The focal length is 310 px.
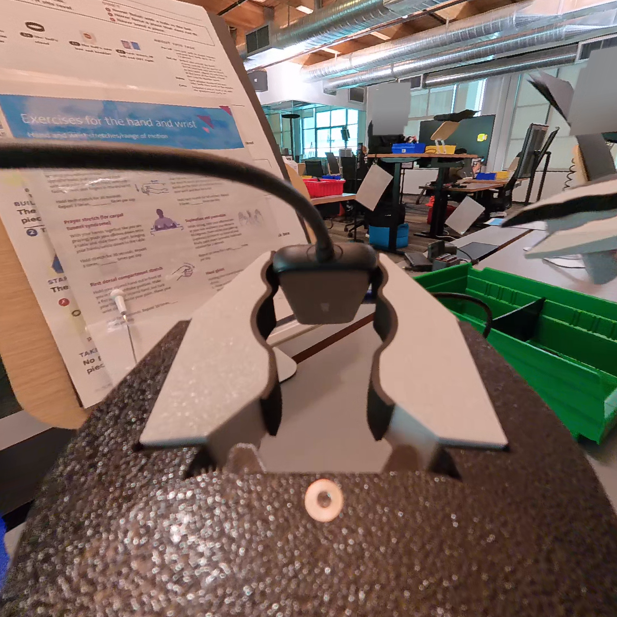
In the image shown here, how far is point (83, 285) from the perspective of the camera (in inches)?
10.87

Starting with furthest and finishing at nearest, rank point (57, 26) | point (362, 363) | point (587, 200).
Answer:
1. point (362, 363)
2. point (57, 26)
3. point (587, 200)

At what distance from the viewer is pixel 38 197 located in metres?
0.266

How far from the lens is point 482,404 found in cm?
6.9

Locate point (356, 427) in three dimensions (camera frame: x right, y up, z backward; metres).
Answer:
(0.058, -0.137, -0.366)

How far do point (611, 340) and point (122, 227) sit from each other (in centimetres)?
62.1

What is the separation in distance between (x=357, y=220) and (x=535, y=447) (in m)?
4.632

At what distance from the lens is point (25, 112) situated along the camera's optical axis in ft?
0.884

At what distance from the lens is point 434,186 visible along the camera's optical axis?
407.6 centimetres

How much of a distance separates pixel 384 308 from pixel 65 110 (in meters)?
0.357

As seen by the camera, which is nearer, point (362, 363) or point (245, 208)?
point (245, 208)

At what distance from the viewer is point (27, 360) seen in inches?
9.92

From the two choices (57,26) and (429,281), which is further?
(429,281)

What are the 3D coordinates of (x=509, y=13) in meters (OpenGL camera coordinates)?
(2.889, 4.224, -3.971)

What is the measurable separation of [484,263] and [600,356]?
54.8 cm

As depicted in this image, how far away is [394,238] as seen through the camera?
11.334ft

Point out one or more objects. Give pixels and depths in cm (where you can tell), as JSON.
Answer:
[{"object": "dark USB hub", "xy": [323, 289], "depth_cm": 12.4}, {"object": "green divided bin", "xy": [579, 354]}]

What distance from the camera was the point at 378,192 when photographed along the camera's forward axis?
3392mm
